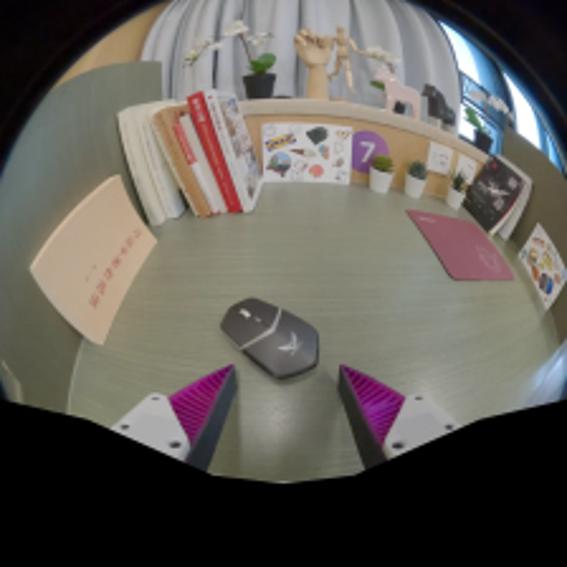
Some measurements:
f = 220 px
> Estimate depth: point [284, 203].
13.2 in
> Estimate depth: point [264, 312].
6.9 in
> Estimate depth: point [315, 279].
8.8 in
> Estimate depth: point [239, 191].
11.6 in
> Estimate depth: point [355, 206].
12.9 in
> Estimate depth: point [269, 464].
4.4 in
